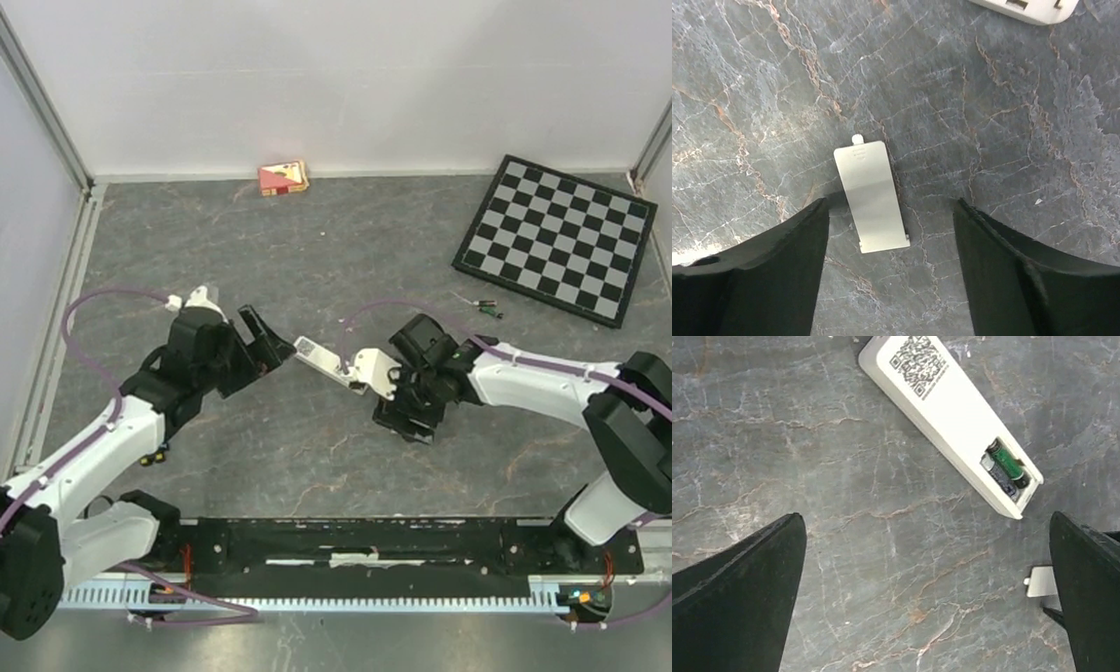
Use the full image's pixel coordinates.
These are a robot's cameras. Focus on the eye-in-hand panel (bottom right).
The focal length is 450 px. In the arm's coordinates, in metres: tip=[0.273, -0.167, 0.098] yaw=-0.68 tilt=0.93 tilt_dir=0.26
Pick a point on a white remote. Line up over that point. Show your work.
White remote: at (951, 415)
Going straight down, the gripper lands at: (813, 480)
Offset right in the picture ~ 0.072 m
Offset up in the picture ~ 0.030 m
Picture right, in the arm's axes = (cos(yaw), sin(yaw)) = (cos(-0.68), sin(-0.68)) = (0.778, -0.629)
Picture up, in the arm's axes = (-sin(yaw), cos(yaw)) = (0.629, 0.778)
Move = offset right * picture right + offset up * picture up = 0.072 * (0.778, -0.629) + 0.030 * (0.629, 0.778) = (0.075, -0.022) m
Target = tip + move = (0.273, -0.167) + (0.075, -0.022) = (0.348, -0.189) m
Distance to move = sqrt(0.075**2 + (-0.022)**2) = 0.078 m
Lined up before moving (within 0.02 m)? 0.078 >= 0.02, so no
